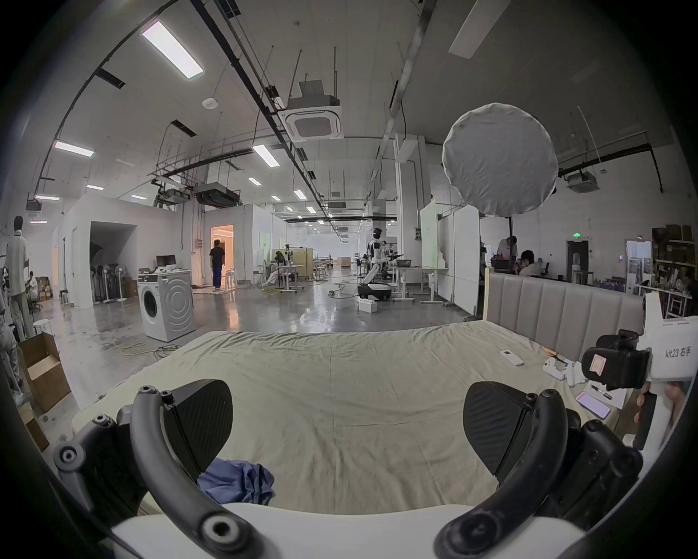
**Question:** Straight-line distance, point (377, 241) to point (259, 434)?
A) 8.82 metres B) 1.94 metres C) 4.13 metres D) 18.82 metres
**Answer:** C

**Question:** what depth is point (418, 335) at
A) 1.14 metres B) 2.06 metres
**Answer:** A

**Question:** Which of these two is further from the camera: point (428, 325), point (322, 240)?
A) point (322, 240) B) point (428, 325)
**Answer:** A

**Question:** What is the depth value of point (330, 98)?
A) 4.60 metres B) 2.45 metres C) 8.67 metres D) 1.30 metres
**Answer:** B

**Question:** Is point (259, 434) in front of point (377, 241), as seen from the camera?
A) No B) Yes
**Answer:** B

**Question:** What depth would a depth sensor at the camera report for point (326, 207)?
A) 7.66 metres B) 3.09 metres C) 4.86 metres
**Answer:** A

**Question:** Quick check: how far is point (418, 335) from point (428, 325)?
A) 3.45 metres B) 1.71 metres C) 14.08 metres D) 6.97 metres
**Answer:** B

